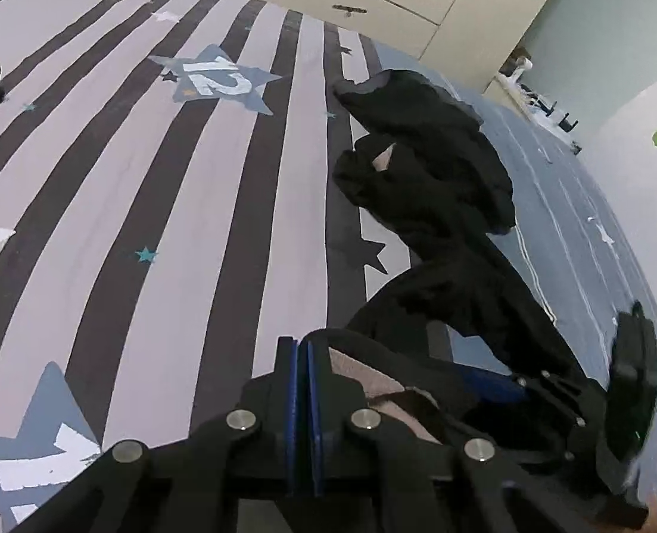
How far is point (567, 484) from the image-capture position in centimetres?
14.6

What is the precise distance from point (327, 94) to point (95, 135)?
1.260ft

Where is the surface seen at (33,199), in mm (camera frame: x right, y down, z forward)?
(-285, -63, 266)

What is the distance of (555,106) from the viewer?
1213mm

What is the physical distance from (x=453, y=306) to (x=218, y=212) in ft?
0.88

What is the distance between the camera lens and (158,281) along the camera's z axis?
28.7 centimetres

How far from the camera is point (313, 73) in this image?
23.80 inches

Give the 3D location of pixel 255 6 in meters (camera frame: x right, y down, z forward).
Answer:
(-0.167, -0.631, 0.712)

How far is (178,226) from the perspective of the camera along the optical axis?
324 millimetres

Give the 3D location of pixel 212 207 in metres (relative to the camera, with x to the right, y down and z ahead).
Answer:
(-0.117, -0.059, 0.353)

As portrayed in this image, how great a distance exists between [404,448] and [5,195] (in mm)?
394

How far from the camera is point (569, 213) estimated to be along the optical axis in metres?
0.79

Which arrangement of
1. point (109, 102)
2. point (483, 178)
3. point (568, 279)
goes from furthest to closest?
point (568, 279) > point (483, 178) > point (109, 102)

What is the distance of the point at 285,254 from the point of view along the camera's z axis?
0.36 meters

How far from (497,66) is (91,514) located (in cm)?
195.3

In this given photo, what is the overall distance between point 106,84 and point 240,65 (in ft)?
0.75

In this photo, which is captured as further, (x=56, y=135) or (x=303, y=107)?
(x=303, y=107)

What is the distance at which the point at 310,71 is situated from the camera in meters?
0.60

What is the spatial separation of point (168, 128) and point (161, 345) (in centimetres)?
27.2

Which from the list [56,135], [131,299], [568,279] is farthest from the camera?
[568,279]

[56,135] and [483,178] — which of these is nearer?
[56,135]

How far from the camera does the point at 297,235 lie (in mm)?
377

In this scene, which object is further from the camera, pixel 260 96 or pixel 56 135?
pixel 260 96
